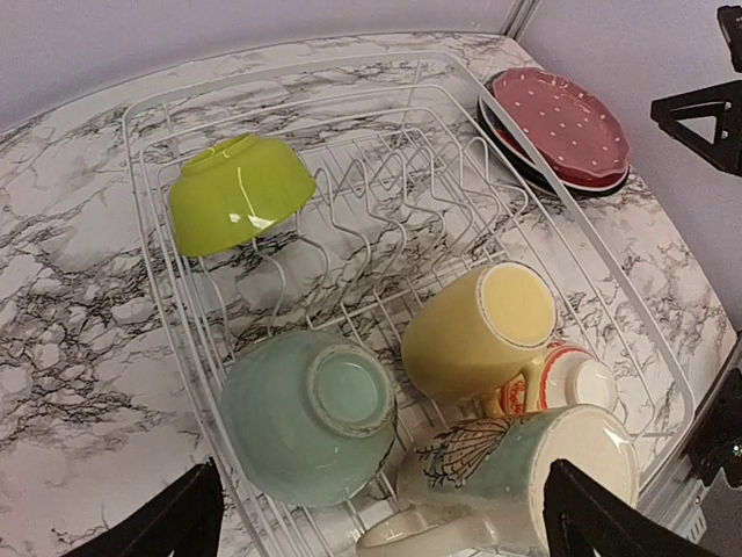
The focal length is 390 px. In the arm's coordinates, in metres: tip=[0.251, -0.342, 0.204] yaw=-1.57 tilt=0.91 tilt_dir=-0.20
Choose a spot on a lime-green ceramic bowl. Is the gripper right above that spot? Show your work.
Lime-green ceramic bowl: at (246, 185)
Where the gripper would land: (333, 477)
Gap right in the image ~ -0.062 m
Gap up in the image ~ 0.162 m
Image right, in the arm's axes = (cos(yaw), sin(yaw)) = (cos(-1.57), sin(-1.57)) = (0.001, -1.000)
Image up, in the arm's axes = (-sin(yaw), cos(yaw)) = (1.000, 0.001)
Move = gap right * image right + gap up * image up = -0.062 * (0.001, -1.000) + 0.162 * (1.000, 0.001) = (0.162, 0.062) m
Goal = tip + move = (0.251, -0.342) + (0.162, 0.062) = (0.413, -0.280) m
Length of the move = sqrt(0.162**2 + 0.062**2) = 0.173 m
Lined up (within 0.02 m)? 0.173 >= 0.02, so no
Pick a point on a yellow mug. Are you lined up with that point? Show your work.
Yellow mug: at (482, 331)
Where the gripper would land: (333, 477)
Gap right in the image ~ 0.074 m
Gap up in the image ~ 0.074 m
Image right, in the arm's axes = (cos(yaw), sin(yaw)) = (cos(-1.57), sin(-1.57)) = (0.001, -1.000)
Image up, in the arm's axes = (-sin(yaw), cos(yaw)) = (1.000, 0.001)
Move = gap right * image right + gap up * image up = 0.074 * (0.001, -1.000) + 0.074 * (1.000, 0.001) = (0.074, -0.074) m
Goal = tip + move = (0.251, -0.342) + (0.074, -0.074) = (0.325, -0.416) m
Length of the move = sqrt(0.074**2 + (-0.074)**2) = 0.105 m
Lined up (within 0.02 m)? 0.105 >= 0.02, so no
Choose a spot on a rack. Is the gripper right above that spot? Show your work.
Rack: at (419, 202)
Where the gripper would land: (333, 477)
Gap right in the image ~ 0.089 m
Gap up in the image ~ 0.257 m
Image right, in the arm's axes = (cos(yaw), sin(yaw)) = (cos(-1.57), sin(-1.57)) = (0.001, -1.000)
Image up, in the arm's axes = (-sin(yaw), cos(yaw)) = (1.000, 0.001)
Move = gap right * image right + gap up * image up = 0.089 * (0.001, -1.000) + 0.257 * (1.000, 0.001) = (0.257, -0.089) m
Goal = tip + move = (0.251, -0.342) + (0.257, -0.089) = (0.508, -0.431) m
Length of the move = sqrt(0.257**2 + (-0.089)**2) = 0.272 m
Lined up (within 0.02 m)? 0.272 >= 0.02, so no
